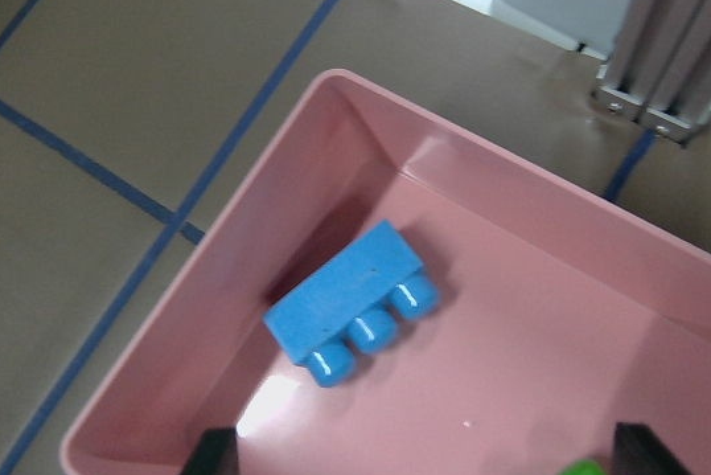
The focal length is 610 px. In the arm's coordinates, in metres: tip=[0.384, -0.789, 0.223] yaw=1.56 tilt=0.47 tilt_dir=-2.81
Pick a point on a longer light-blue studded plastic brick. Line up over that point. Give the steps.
Longer light-blue studded plastic brick: pixel (340, 304)
Spot straight below the gripper: (464, 439)
Error right in the image ≈ -0.065 m
Error up in the image ≈ 0.075 m
Image right, in the arm's axes = (cos(yaw), sin(yaw)) = (cos(1.56), sin(1.56)) = (0.011, 1.000)
Image up, in the arm's axes = (-sin(yaw), cos(yaw)) = (-1.000, 0.011)
Move = error right × image right + error up × image up = -0.065 × (0.011, 1.000) + 0.075 × (-1.000, 0.011) = (-0.076, -0.064) m
Target = tip + move = (0.384, -0.789) + (-0.076, -0.064) = (0.308, -0.853) m
Distance to move = √((-0.076)² + (-0.064)²) = 0.099 m
Lined up before moving (within 0.02 m)? 0.099 ≥ 0.02, so no
